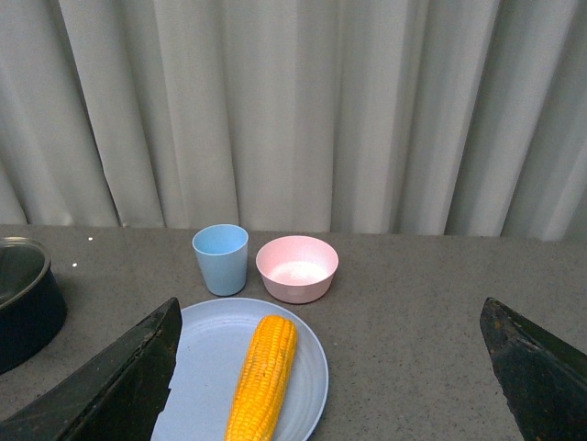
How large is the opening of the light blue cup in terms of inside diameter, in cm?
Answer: 7.0 centimetres.
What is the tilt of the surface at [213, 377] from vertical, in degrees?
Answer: 89 deg.
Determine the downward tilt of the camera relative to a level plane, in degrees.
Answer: 30 deg.
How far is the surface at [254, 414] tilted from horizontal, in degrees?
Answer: 18 deg.
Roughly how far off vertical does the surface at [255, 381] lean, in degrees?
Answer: 84 deg.
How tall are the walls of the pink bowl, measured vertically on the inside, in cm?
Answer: 4.2 centimetres.
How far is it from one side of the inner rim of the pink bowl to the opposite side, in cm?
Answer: 11.2 centimetres.
